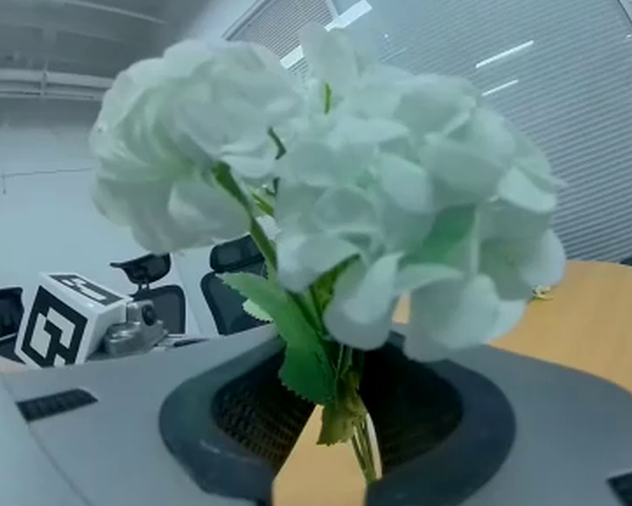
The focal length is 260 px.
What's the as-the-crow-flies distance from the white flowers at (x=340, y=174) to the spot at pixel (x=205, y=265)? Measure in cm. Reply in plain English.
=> The white flowers at (x=340, y=174) and the spot at pixel (x=205, y=265) sit about 216.1 centimeters from each other.
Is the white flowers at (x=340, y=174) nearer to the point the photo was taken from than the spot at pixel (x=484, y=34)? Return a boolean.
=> true
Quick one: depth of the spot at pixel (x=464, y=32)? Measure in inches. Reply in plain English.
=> Measured from the camera, the spot at pixel (x=464, y=32) is 26.1 inches away.
